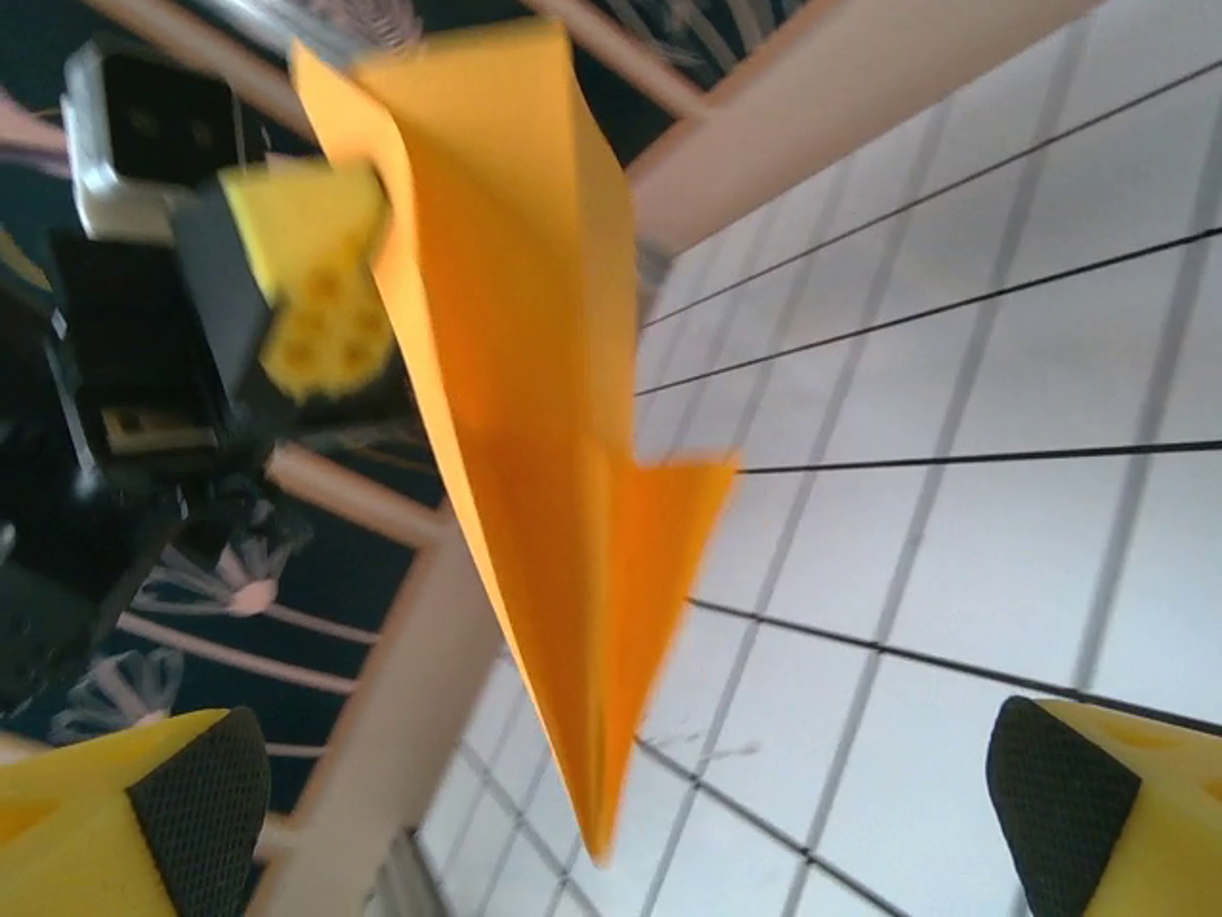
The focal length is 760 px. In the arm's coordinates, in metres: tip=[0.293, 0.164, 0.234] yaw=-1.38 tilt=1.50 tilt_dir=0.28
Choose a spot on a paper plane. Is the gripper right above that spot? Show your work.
Paper plane: pixel (554, 459)
Spot straight below the gripper: below the picture
Error right in the picture ≈ -0.027 m
Error up in the picture ≈ 0.098 m
Picture right, in the arm's axes = (cos(yaw), sin(yaw)) = (cos(-1.38), sin(-1.38)) = (0.190, -0.982)
Picture up, in the arm's axes = (-sin(yaw), cos(yaw)) = (0.982, 0.190)
Move = error right · picture right + error up · picture up = -0.027 · (0.190, -0.982) + 0.098 · (0.982, 0.190) = (0.091, 0.045) m
Goal = tip + move = (0.293, 0.164) + (0.091, 0.045) = (0.384, 0.209) m
Length of the move = √(0.091² + 0.045²) = 0.102 m
Lined up (within 0.02 m)? 0.102 ≥ 0.02, so no
